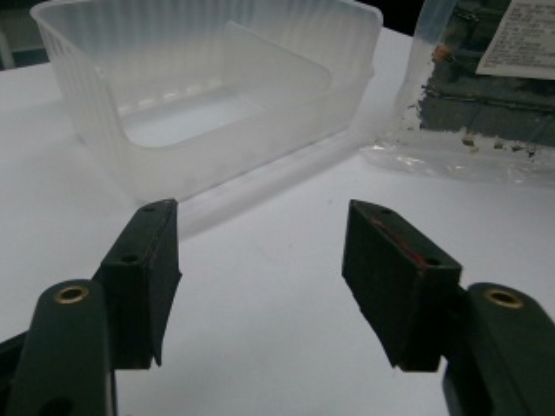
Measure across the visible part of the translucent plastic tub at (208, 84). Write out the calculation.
Actual size: about 22.7 cm
Edge pixels: (65, 99), (359, 99)
Size in the image = 359 - 65 = 294 px
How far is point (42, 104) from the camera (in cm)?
33.5
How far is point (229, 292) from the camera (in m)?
0.204
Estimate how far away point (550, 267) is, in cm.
23.2
